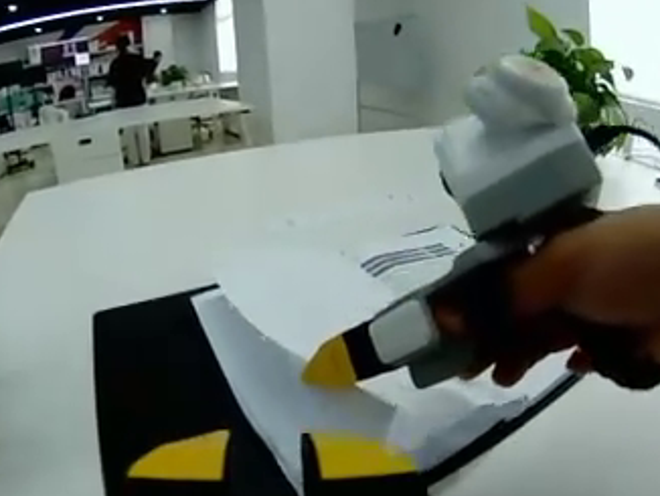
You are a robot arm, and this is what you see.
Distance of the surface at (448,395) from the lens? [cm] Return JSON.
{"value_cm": 30}
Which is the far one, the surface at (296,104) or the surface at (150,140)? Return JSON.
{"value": "surface at (150,140)"}
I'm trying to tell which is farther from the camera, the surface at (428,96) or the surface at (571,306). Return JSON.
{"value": "surface at (428,96)"}
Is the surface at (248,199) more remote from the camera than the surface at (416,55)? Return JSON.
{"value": false}
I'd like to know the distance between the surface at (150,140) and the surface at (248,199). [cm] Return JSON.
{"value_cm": 432}
